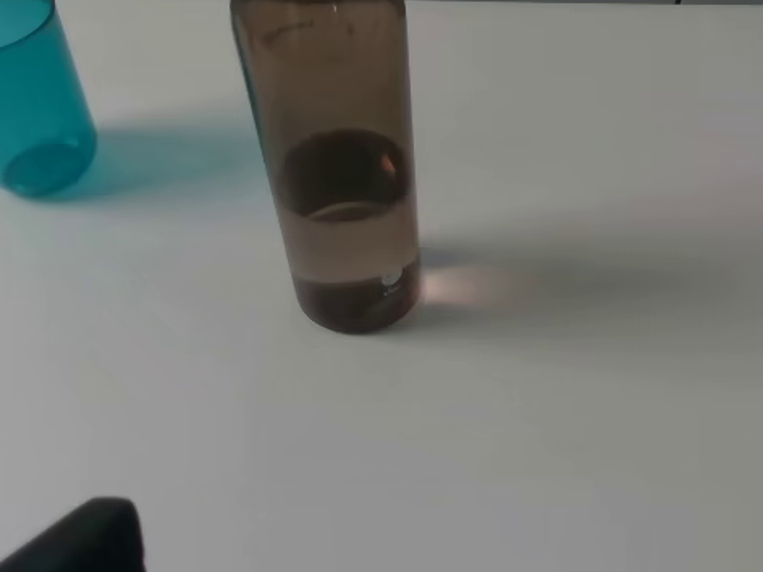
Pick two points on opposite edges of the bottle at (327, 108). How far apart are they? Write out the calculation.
Real span ≈ 5.8 cm
Opposite edges: (252, 113), (409, 103)
Span in pixels = √((409 − 252)² + (113 − 103)²) = 157 px
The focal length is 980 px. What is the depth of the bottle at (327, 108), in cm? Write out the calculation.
Distance from the camera = focal length × real span ÷ span in pixels = 980 × 5.8 ÷ 157 = 36.2 cm
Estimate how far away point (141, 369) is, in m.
0.439
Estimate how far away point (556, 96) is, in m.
0.580
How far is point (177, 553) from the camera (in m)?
0.384
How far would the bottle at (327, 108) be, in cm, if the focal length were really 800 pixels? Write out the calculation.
Distance from the camera = focal length × real span ÷ span in pixels = 800 × 5.8 ÷ 157 = 29.6 cm
